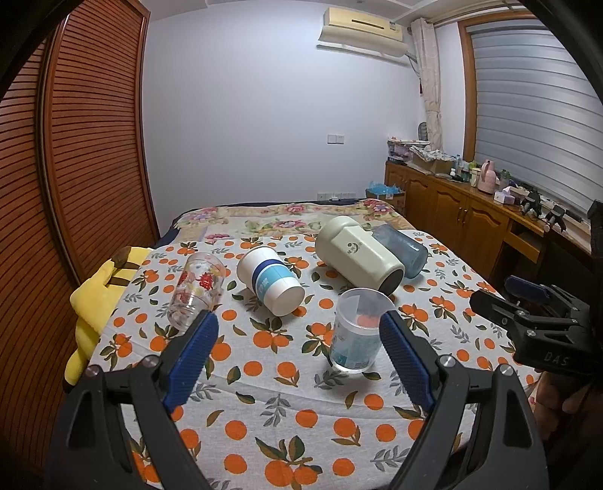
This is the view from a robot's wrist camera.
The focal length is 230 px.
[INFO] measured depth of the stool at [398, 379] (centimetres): stool not found
[INFO] camera-to-spot at pixel [152, 174] distance (centimetres): 186.8
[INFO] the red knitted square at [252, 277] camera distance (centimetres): can't see any red knitted square
[INFO] spatial distance the orange-print tablecloth at [264, 381] to the spot at pixel [358, 419] (centimetres): 10.5
